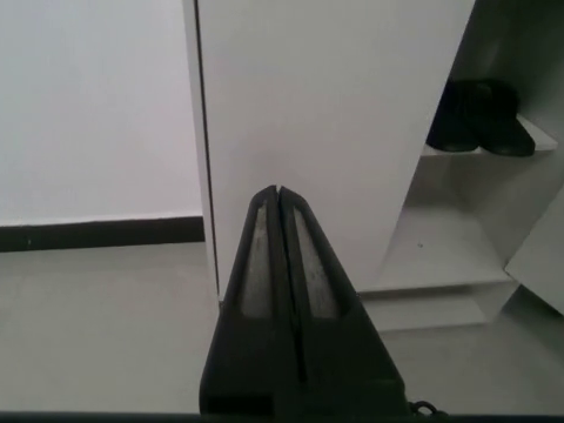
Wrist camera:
Query: Tell me how far into the scene the closed door at x=330, y=116 sits, measured from the camera.
A: 137.0 centimetres
B: 75.3 centimetres
C: 41.3 centimetres
D: 22.7 centimetres
Result: C: 41.3 centimetres
Query: Quick one: depth of the black slippers at x=479, y=116?
A: 60.6 centimetres
B: 86.1 centimetres
Result: A: 60.6 centimetres
Query: What's the distance to the spot at x=94, y=302 from the camera position?
A: 43.0 centimetres
B: 74.7 centimetres
Result: B: 74.7 centimetres
